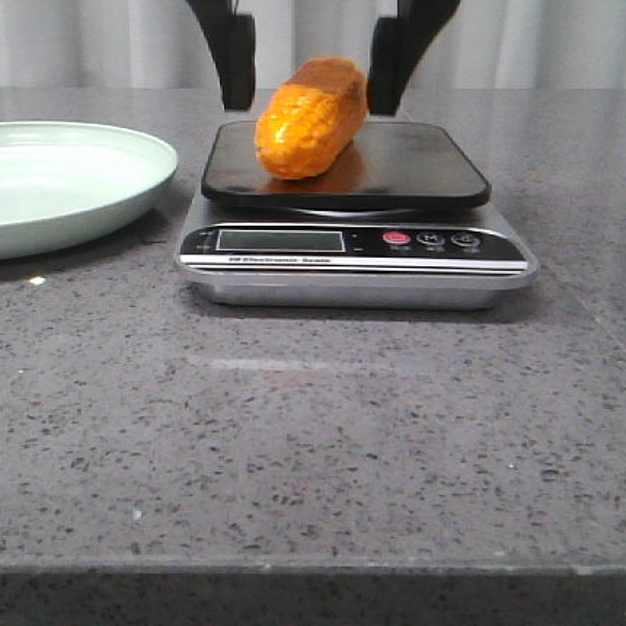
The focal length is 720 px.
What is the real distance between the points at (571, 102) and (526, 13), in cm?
15.0
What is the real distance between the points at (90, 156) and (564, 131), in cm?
61.5
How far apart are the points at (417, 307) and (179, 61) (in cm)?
58.4
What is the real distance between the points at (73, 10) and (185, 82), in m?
0.146
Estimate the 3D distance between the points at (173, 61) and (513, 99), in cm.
36.7
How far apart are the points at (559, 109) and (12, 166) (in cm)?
64.8
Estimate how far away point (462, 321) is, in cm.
28.8
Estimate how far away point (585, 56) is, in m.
0.812
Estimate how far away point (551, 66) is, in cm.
82.3
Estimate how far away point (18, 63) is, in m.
0.758
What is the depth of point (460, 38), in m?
0.813
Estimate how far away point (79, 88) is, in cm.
83.5
